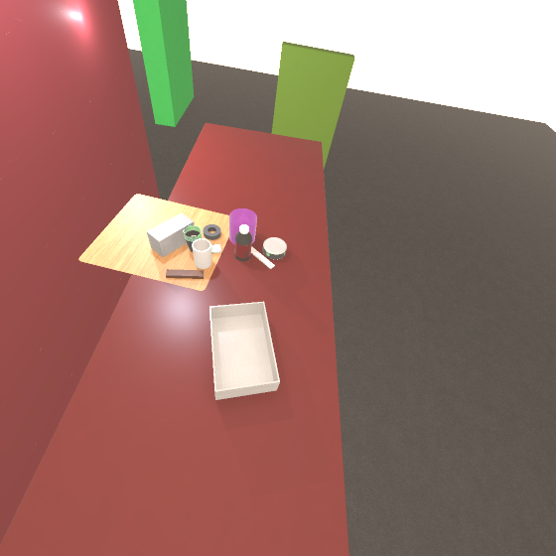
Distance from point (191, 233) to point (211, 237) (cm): 8.1 centimetres
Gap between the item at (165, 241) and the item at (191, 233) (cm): 1.2 centimetres
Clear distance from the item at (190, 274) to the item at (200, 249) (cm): 1.6 centimetres
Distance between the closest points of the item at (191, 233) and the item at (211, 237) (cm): 4.3 centimetres
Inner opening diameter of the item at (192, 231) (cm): 5.4 centimetres
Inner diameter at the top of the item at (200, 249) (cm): 5.1 centimetres
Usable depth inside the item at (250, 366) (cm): 6.0 centimetres
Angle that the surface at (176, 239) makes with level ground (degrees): 90 deg
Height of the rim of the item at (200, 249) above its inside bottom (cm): 8.4 centimetres
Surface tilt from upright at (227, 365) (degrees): 90 deg
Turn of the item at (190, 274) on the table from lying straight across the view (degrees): 4 deg
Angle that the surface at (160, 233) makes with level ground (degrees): 1 deg
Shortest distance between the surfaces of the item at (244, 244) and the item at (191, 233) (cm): 11.3 centimetres
